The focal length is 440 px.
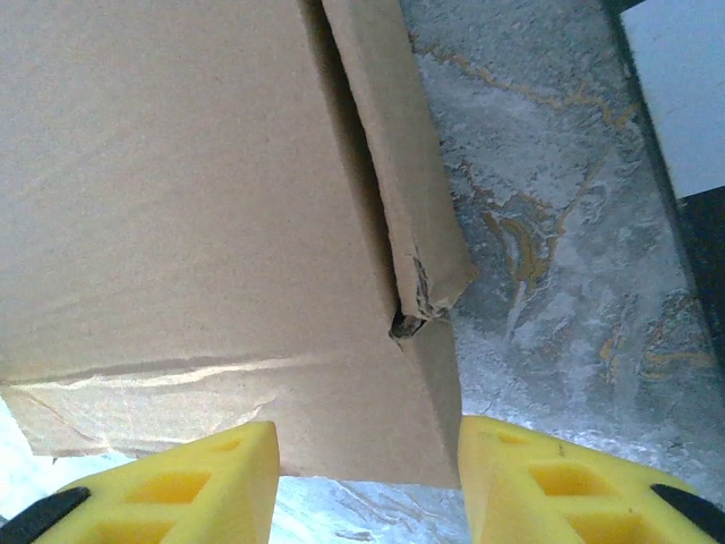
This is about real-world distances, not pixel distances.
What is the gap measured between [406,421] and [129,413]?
143mm

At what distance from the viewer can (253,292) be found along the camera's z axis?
0.14 m

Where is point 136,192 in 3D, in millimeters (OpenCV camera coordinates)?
(-83, -29, 161)

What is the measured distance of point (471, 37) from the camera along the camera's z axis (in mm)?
140

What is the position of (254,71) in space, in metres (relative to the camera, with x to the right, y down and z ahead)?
(-0.031, -0.056, 0.123)

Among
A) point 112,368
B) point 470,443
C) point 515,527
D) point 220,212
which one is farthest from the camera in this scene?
point 112,368

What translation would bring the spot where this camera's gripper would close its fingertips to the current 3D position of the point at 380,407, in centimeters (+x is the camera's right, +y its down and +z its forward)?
(0.4, 0.4, 3.5)

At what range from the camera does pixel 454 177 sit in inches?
6.06

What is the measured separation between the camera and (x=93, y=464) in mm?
352

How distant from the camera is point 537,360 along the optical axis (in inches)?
6.14

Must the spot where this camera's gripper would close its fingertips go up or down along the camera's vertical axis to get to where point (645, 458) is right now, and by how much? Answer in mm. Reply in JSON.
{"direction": "down", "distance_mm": 27}

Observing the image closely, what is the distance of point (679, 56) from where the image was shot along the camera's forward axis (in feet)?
0.28

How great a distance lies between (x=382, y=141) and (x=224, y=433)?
2.90 inches

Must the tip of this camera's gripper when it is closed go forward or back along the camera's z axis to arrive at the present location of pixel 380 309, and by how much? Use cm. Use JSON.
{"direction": "forward", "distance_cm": 2.7}

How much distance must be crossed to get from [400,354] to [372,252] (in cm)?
2.9

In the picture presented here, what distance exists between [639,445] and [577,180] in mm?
91

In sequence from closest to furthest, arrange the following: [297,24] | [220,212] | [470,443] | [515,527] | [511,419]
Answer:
[515,527] → [470,443] → [297,24] → [220,212] → [511,419]

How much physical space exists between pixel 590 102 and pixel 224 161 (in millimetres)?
111

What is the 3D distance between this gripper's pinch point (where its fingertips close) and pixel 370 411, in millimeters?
37

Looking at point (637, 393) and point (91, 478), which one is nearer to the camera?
point (91, 478)

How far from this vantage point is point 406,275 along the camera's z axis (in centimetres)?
11.2

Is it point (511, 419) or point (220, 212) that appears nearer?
point (220, 212)

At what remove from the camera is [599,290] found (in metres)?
0.14

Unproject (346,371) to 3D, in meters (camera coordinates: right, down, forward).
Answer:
(-0.005, 0.029, 0.131)

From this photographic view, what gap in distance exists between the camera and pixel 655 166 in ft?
0.41

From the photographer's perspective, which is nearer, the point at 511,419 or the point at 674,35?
the point at 674,35

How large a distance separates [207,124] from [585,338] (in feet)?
0.46
